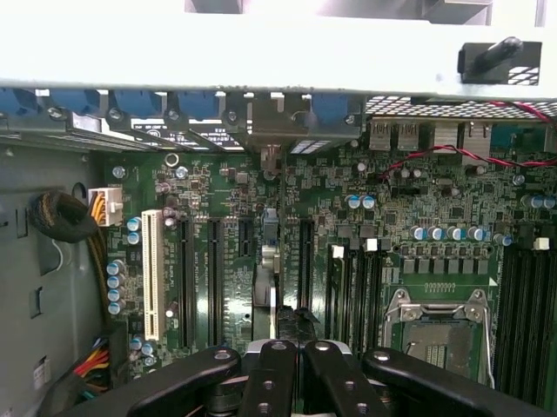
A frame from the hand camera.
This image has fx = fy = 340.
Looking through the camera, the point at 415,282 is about 23.9 cm away.
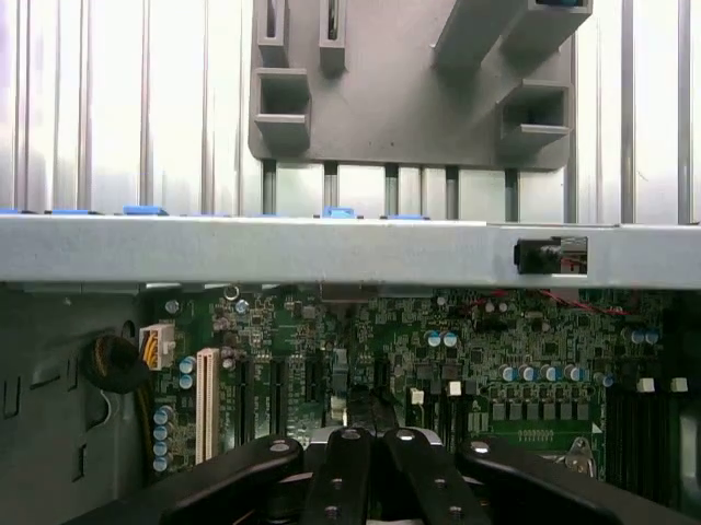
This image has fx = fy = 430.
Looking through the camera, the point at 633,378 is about 25.3 cm away.
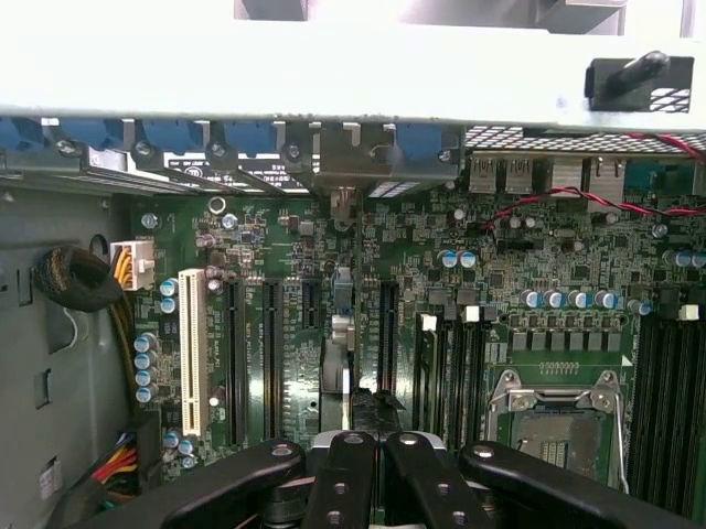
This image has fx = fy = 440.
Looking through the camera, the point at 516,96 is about 7.7 cm away.
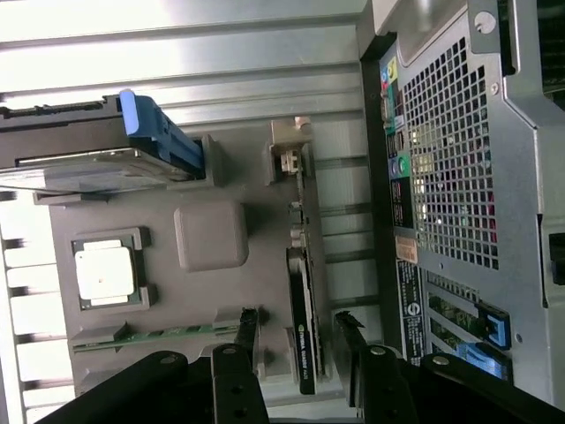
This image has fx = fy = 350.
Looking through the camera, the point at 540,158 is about 12.7 cm away.
